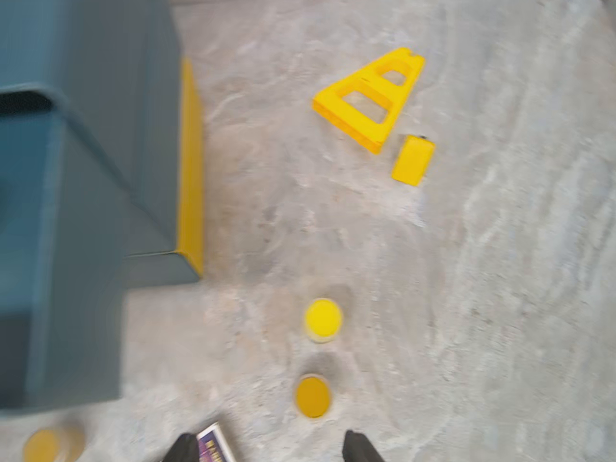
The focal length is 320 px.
**Question:** Measure the width of the amber can at pixel (313, 396) from the image. Use a full sentence.
**Answer:** From the image, the width of the amber can at pixel (313, 396) is estimated at 32 mm.

**Question:** I need to know which is nearer the camera, the yellow can at pixel (323, 319) or the small yellow block. Use a full sentence.
**Answer:** When the yellow can at pixel (323, 319) and the small yellow block are compared by distance to the camera, the closer is the yellow can.

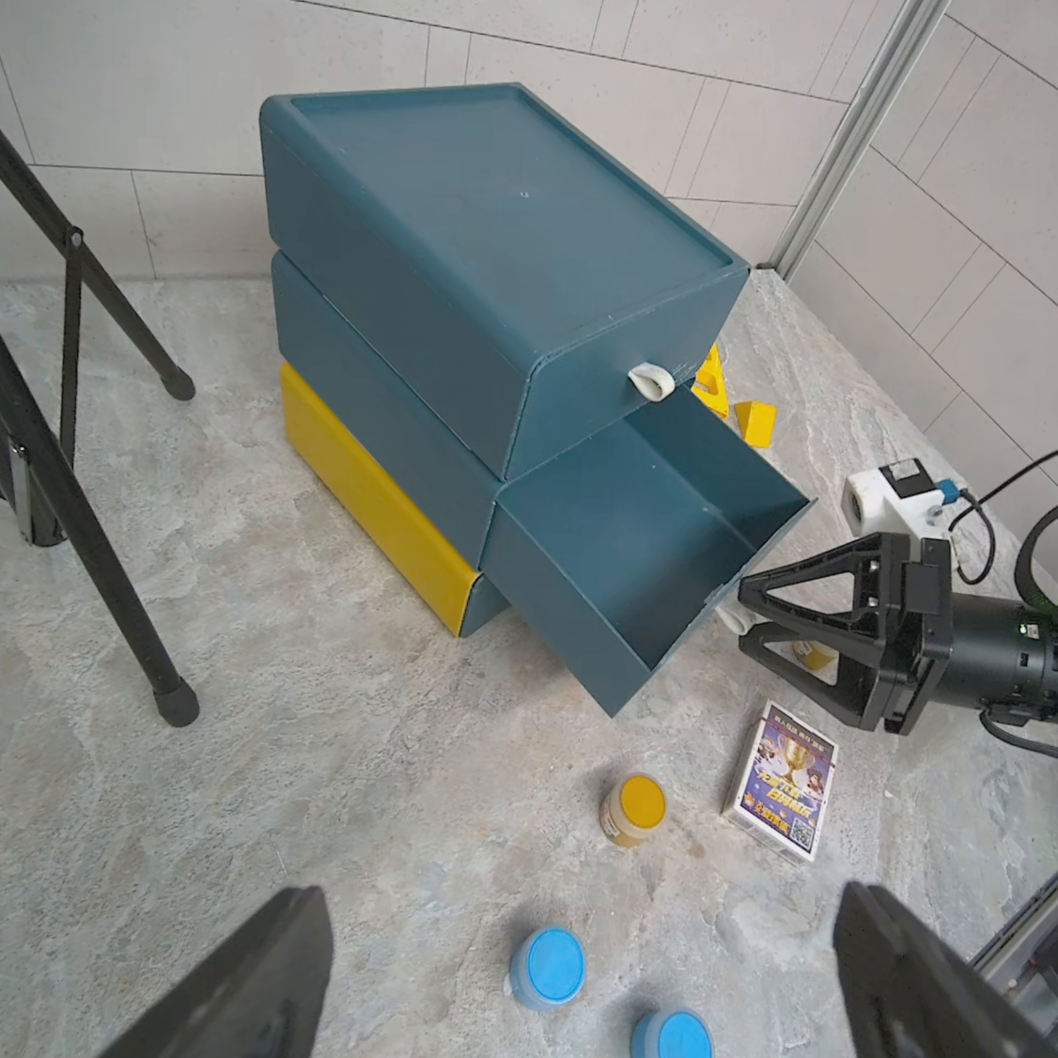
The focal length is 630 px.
**Question:** Measure the width of the printed card box from the image. Use a full sentence.
**Answer:** From the image, the width of the printed card box is estimated at 63 mm.

